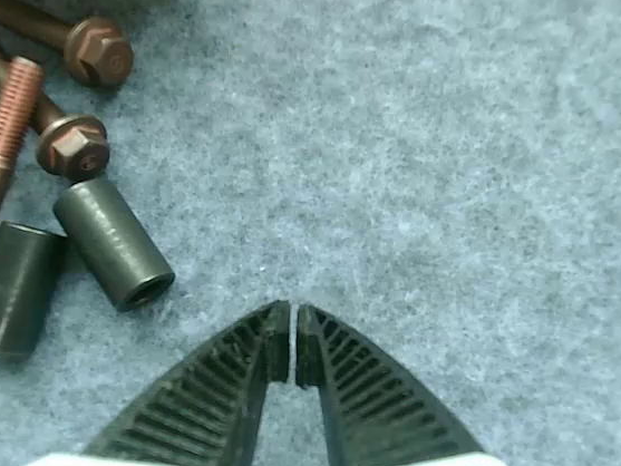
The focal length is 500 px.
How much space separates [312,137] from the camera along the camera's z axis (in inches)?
5.77

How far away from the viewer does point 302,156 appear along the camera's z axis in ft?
0.480

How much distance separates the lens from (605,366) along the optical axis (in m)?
0.129

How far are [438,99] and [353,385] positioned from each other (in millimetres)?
87

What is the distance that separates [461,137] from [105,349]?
0.117 meters

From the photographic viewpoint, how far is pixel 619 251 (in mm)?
132

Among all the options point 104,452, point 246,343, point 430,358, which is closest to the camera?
point 104,452

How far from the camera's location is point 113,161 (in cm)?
15.4

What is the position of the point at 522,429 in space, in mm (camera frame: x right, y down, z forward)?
(55, 51, 130)

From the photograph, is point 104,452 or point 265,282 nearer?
point 104,452

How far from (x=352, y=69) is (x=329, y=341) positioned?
82 mm

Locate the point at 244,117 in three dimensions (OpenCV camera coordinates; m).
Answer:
(-0.020, -0.035, 0.150)

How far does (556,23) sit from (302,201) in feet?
0.294

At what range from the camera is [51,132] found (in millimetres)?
139

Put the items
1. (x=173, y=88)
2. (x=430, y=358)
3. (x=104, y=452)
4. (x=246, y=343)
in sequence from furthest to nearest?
(x=173, y=88) > (x=430, y=358) > (x=246, y=343) > (x=104, y=452)

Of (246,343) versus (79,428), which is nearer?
(246,343)

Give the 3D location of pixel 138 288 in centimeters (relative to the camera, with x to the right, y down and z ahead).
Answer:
(-4.4, 1.4, 13.1)

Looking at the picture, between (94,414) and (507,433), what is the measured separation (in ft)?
0.367

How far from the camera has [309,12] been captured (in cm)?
15.2

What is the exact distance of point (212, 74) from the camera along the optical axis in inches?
6.04

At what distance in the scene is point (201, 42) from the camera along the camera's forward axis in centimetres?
15.6

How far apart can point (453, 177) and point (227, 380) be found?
3.24 inches
